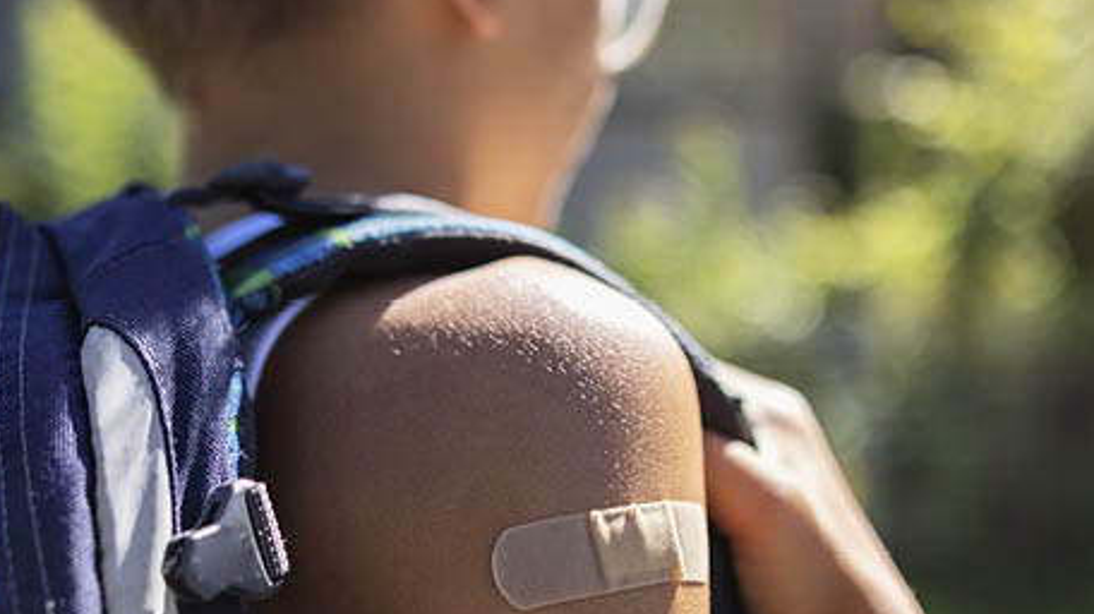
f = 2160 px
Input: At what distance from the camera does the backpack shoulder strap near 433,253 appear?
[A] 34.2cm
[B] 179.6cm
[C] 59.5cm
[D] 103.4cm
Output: C
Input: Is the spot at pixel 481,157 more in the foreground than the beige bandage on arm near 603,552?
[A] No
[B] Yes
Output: A
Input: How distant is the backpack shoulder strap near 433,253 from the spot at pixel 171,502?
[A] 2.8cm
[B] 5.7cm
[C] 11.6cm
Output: C
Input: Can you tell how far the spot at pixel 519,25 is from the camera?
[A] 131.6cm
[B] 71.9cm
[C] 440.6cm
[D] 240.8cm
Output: B
